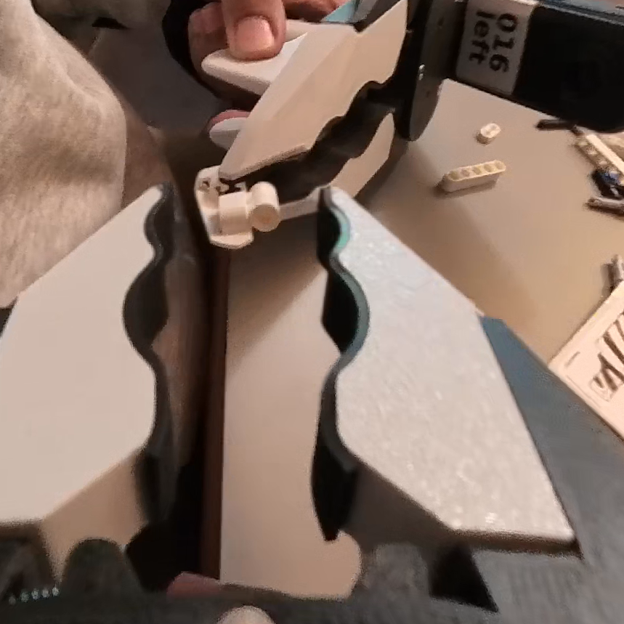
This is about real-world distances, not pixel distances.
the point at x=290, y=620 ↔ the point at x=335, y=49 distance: 6.1 inches.
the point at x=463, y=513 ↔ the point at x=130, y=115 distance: 8.6 inches.
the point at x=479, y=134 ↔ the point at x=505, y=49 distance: 3.0 inches.
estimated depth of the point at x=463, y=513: 2.7 inches.
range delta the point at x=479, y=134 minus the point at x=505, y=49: 2.9 inches.
